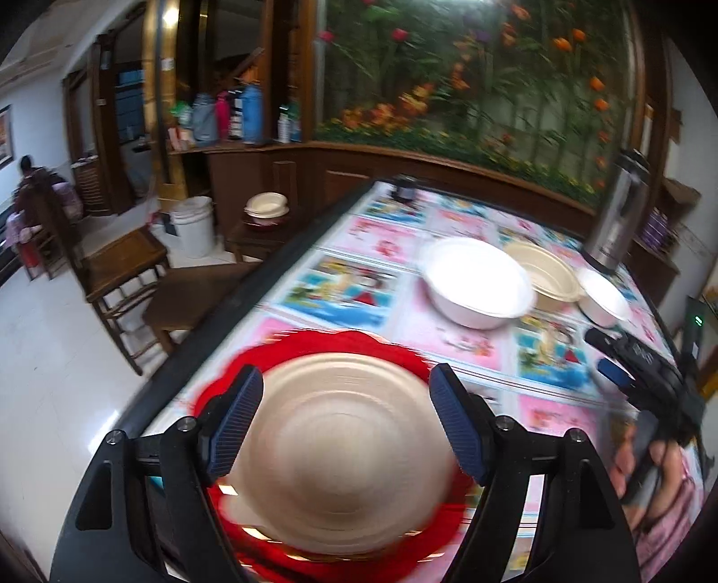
Question: What depth would a depth sensor at the camera report for the table seen at [382, 242] (inches)? A rough figure will do.
Answer: 18

Question: Point [405, 115] closer than the red scalloped plate seen at [310, 341]? Reply YES or NO.
Answer: NO

Question: Which is at a greater distance from the camera, point [378, 378] or the beige bowl seen at [548, 274]?
Answer: beige bowl seen at [548, 274]

Question: Tell me if the large white bowl seen at [478, 283] is nearer to the camera than 7 in. Reply YES or NO.
Answer: NO

Question: Seen from the camera, which is farther off, the white bucket seen at [193, 224] or point [463, 411]?
Answer: white bucket seen at [193, 224]

Question: What's the camera's distance to point [317, 232] (inches)? A rough figure will do.
Answer: 18

